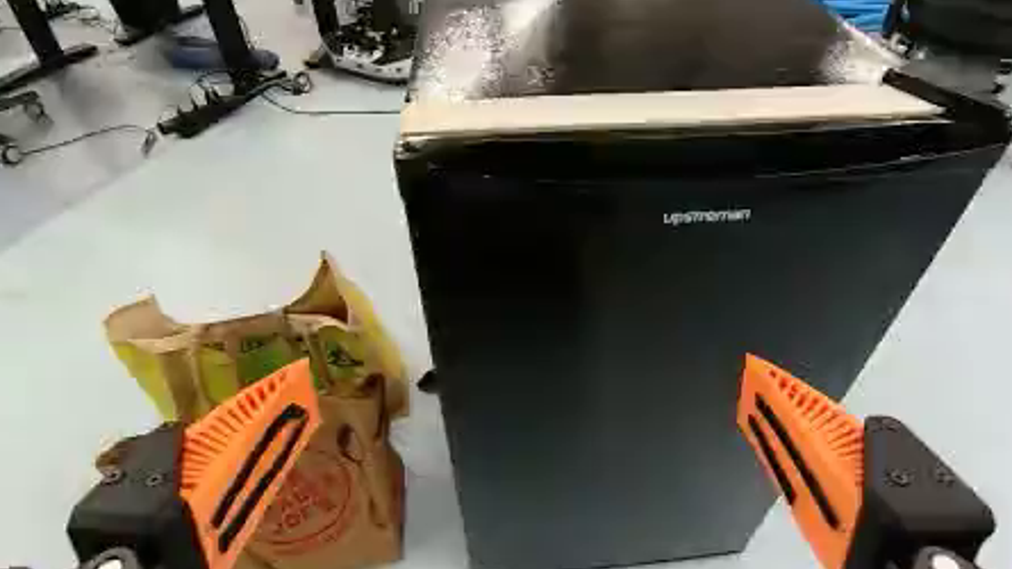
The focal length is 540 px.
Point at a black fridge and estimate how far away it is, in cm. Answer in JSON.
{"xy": [649, 326], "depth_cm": 48.7}
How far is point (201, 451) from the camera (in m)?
0.134
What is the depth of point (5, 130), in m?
1.990
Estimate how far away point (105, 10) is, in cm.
311.4
